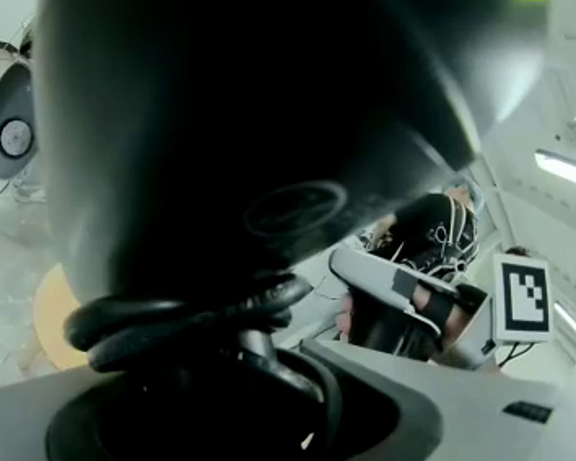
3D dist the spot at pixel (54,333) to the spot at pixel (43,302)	7.9 cm.
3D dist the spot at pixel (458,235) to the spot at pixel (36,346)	139.0 cm.
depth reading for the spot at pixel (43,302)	36.4 cm.
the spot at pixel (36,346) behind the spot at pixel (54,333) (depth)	7.8 cm.
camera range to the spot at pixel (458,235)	82.5 cm.
